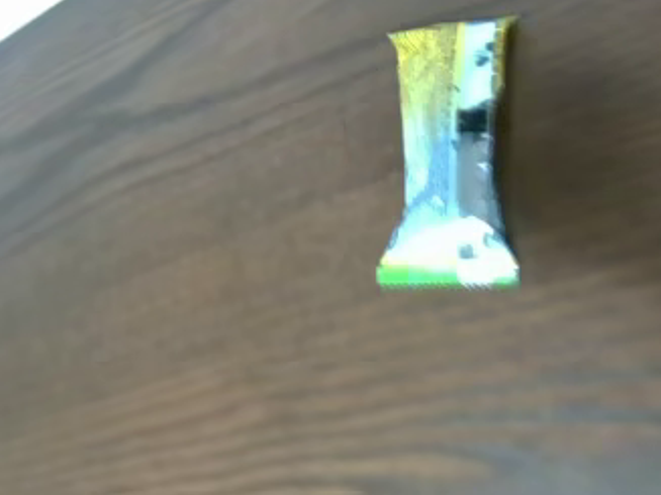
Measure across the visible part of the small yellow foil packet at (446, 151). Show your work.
Physical size ≈ 11.2 cm
Edges: (446, 25), (446, 285)
Apparent size = 285 − 25 = 260 px
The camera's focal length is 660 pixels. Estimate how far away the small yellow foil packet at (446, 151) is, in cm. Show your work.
Depth = focal length × physical size / apparent size = 660 × 11.2 / 260 = 28.4 cm
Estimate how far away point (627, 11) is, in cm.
27.3
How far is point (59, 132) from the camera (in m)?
0.418
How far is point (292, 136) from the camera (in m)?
0.339
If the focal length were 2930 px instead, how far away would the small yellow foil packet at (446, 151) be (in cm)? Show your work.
Depth = focal length × physical size / apparent size = 2930 × 11.2 / 260 = 126.2 cm
